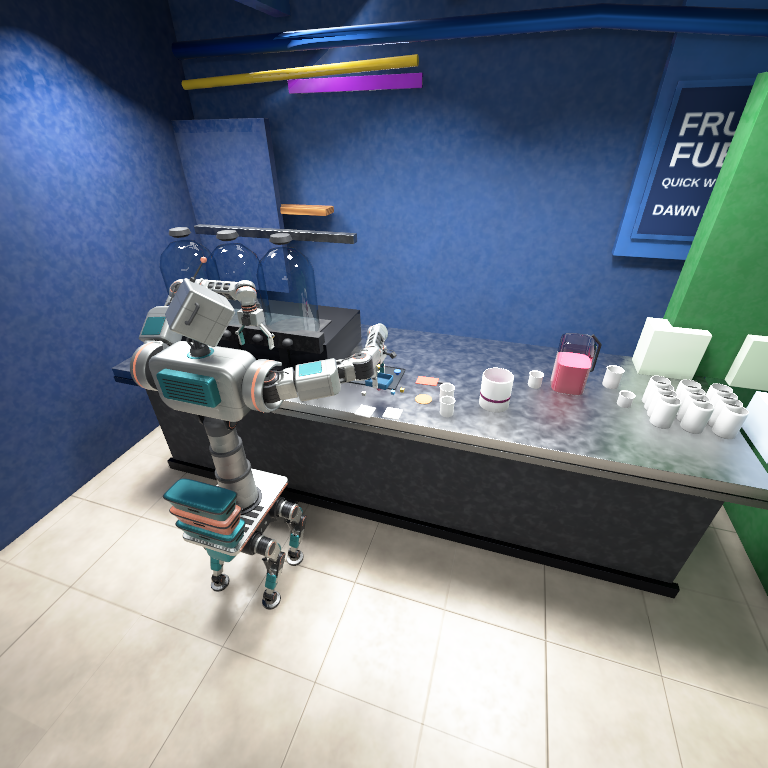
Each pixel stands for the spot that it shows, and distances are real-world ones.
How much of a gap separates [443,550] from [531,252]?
2225 millimetres

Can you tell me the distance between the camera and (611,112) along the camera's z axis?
247.8cm

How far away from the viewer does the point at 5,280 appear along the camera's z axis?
2.235m

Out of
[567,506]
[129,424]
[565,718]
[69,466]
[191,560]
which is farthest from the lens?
[129,424]

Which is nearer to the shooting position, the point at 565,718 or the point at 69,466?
the point at 565,718

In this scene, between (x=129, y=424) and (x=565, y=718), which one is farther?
(x=129, y=424)

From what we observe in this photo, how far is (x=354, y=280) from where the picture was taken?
360.2cm

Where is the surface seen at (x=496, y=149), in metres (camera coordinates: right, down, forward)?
(0.776, -1.618, 2.761)

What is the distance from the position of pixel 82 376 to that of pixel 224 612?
186.1cm

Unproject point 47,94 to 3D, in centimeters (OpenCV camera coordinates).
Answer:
(-192.5, -165.6, 228.9)

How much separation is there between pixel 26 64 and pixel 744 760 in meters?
4.698

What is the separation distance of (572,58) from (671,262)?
4.795 feet

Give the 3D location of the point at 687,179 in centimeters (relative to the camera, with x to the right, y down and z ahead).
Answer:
(185.2, -124.8, 244.1)

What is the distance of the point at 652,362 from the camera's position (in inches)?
89.18

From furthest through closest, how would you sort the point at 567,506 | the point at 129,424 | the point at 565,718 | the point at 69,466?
the point at 129,424 → the point at 69,466 → the point at 567,506 → the point at 565,718

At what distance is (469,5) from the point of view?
2.425 m

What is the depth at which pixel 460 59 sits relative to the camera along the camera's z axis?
2.570m

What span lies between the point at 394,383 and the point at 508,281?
5.105 feet

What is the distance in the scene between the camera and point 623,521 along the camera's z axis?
199.8 centimetres

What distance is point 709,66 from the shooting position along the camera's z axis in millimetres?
2195

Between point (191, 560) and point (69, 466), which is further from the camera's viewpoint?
point (69, 466)

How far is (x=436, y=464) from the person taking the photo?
7.175 feet

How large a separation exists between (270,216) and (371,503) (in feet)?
7.814
